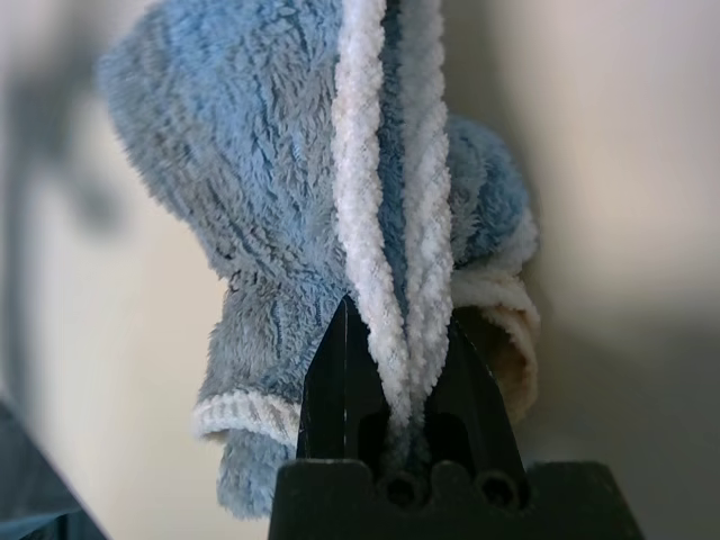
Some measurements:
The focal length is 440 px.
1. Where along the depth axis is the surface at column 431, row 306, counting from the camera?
85 millimetres.
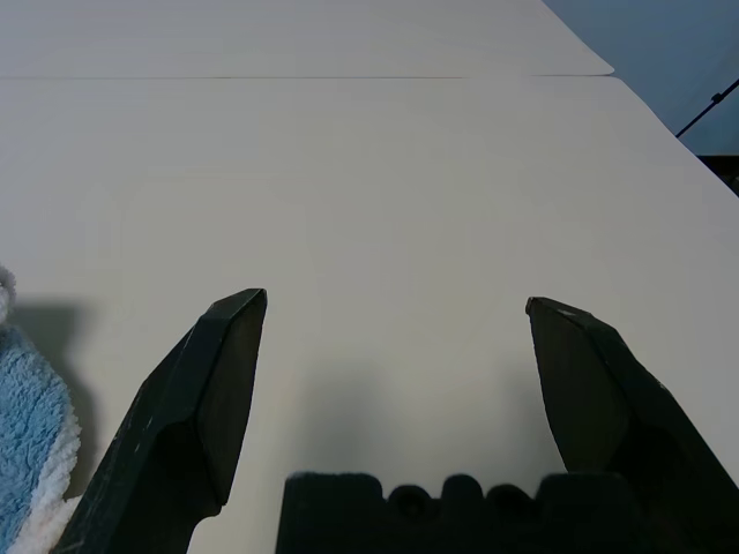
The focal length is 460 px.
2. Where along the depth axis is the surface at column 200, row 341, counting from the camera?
91 millimetres.
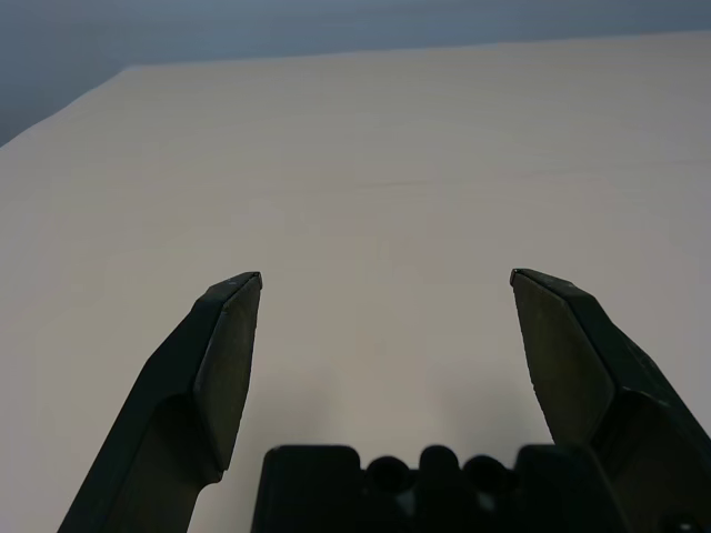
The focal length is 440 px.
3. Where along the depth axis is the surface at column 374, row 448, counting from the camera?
164 millimetres.
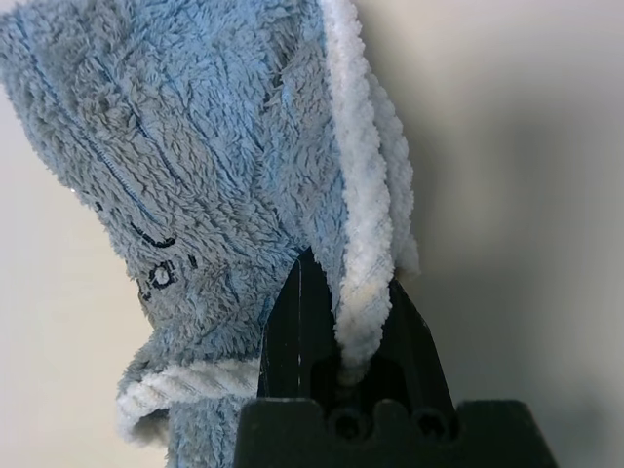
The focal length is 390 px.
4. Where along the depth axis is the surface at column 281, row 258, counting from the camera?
118 millimetres.
